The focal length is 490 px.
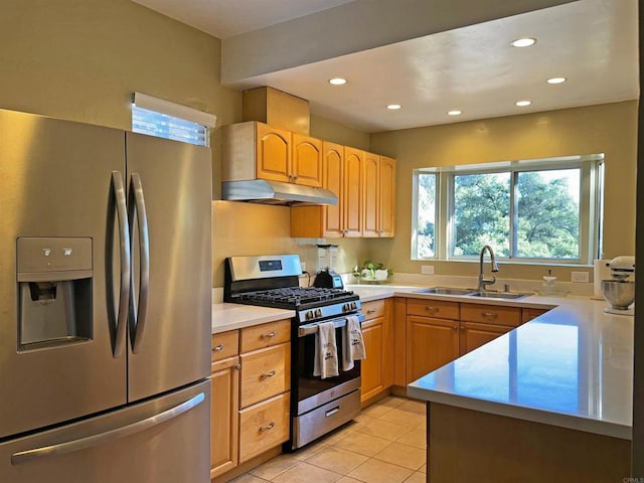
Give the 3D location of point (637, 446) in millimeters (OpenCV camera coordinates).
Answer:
(378, 246, 582)

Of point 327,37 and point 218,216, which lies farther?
point 218,216

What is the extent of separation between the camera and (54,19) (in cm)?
237

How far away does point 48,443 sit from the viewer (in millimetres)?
1647

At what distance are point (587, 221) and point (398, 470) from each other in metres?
2.63

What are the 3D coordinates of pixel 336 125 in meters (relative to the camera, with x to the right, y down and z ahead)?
(0.13, -1.07, 4.48)

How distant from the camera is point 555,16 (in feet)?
7.55

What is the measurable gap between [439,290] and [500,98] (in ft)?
5.68

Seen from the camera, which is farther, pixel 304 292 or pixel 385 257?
pixel 385 257

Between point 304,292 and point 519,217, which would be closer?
point 304,292

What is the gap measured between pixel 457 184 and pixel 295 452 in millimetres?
2974

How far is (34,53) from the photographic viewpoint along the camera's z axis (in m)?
2.30

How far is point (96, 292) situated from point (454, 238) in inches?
146

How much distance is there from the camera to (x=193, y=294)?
2.16m

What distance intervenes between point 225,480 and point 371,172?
9.35 feet

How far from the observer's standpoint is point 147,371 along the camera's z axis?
6.43 feet

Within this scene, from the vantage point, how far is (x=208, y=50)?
3197 millimetres

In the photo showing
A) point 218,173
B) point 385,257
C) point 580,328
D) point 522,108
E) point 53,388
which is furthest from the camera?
point 385,257

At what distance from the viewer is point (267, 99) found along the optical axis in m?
3.35

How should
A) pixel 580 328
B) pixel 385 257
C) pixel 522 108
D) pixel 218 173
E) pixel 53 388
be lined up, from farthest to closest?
1. pixel 385 257
2. pixel 522 108
3. pixel 218 173
4. pixel 580 328
5. pixel 53 388

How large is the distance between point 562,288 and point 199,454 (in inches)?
124

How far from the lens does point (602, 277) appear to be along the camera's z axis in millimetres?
3518

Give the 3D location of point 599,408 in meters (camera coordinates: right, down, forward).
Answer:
(0.75, 0.45, 1.30)
